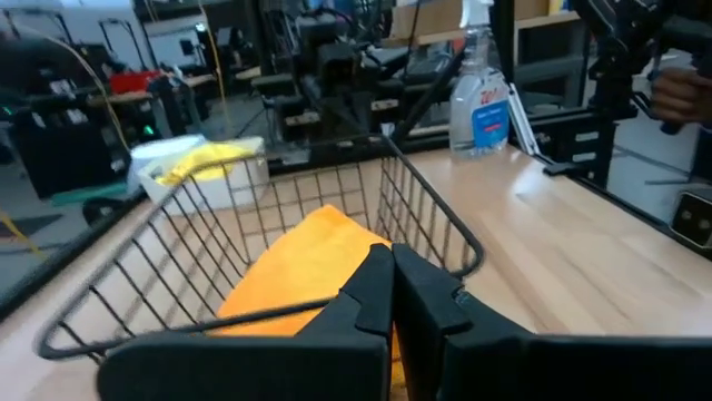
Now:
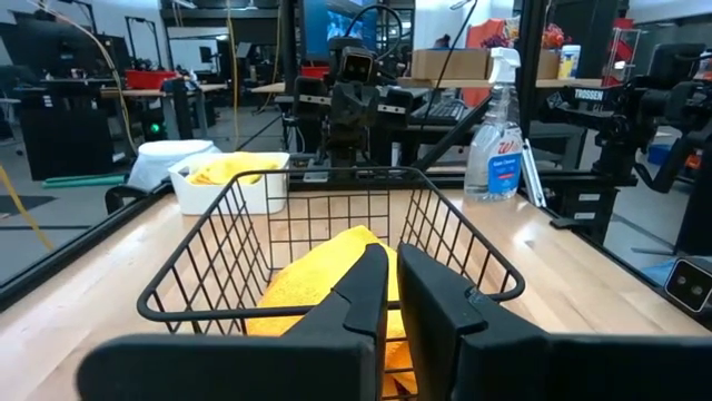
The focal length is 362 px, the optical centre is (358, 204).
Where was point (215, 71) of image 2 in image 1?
[199, 63]
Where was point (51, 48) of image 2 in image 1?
[29, 65]
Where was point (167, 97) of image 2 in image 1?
[154, 97]
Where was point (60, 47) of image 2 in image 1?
[37, 63]
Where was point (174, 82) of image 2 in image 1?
[157, 82]
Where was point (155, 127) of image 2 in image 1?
[148, 130]
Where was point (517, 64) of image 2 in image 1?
[490, 2]
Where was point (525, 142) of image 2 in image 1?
[511, 86]
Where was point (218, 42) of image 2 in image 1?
[198, 33]
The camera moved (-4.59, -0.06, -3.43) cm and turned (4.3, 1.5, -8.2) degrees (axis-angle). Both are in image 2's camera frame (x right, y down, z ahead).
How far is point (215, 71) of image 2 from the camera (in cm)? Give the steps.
Same point in image 1: (199, 63)
Lens distortion: small
Corrected for the turn = (199, 63) rotated by (-4.3, -1.5, 8.2) degrees = (212, 71)
Parallax in x = 212 - 215 = -3 px, too small to triangulate
Depth by eye ≈ 506.5 cm
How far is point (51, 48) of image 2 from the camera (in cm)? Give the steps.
Same point in image 1: (29, 65)
Lens distortion: small
Corrected for the turn = (29, 65) rotated by (-4.3, -1.5, 8.2) degrees = (43, 47)
Parallax in x = 43 - 51 = -8 px, too small to triangulate
Depth by eye ≈ 375.4 cm
